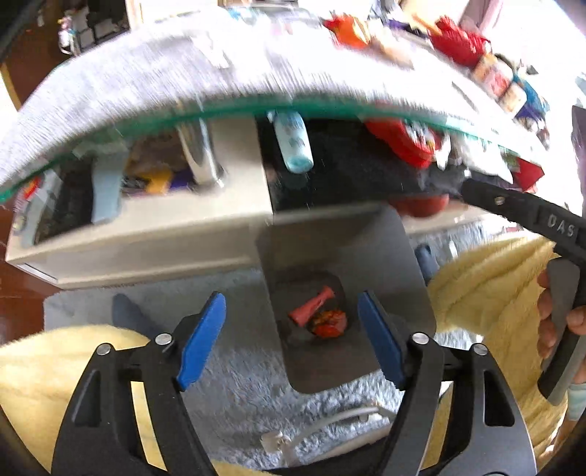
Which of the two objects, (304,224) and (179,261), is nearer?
(304,224)

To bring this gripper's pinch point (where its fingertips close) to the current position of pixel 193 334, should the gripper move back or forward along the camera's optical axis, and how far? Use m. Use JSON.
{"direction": "back", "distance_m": 0.054}

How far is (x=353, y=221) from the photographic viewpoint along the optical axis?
269 mm

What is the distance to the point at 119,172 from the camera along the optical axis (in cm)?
24.3

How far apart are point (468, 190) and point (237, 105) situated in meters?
0.16

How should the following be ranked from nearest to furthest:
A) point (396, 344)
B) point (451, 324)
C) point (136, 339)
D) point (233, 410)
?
point (396, 344) → point (136, 339) → point (451, 324) → point (233, 410)

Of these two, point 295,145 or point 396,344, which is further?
point 295,145

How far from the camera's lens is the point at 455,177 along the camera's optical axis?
387 millimetres

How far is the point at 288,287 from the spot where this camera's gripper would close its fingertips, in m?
0.10

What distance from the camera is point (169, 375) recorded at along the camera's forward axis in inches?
2.10

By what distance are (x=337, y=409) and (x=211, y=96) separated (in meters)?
0.52

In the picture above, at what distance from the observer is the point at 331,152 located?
0.34 metres

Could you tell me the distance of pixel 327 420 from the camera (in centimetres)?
30.0

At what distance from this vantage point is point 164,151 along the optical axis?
0.888 ft

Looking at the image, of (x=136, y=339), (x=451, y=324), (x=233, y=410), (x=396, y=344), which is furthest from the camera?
(x=233, y=410)

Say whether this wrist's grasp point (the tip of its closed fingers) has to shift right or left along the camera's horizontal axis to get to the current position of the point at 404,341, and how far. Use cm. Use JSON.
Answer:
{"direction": "right", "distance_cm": 4.3}

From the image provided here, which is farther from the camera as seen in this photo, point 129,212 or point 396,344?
point 129,212

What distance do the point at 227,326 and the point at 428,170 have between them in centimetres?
49.2

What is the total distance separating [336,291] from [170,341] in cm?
18.9

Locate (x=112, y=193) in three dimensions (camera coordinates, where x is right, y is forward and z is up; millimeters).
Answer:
(-246, 230, 57)

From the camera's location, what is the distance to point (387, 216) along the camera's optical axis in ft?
0.91

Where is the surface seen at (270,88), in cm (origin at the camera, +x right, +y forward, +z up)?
(-1.5, 11.9, 9.2)

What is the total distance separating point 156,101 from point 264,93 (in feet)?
0.23

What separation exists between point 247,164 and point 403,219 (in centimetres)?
36.7

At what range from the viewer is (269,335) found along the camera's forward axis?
15.90 inches

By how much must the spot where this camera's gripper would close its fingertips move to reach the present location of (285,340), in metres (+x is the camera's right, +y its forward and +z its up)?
(-0.009, 0.075, -0.068)

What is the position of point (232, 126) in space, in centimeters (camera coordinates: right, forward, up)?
(-9.8, 32.1, 17.4)
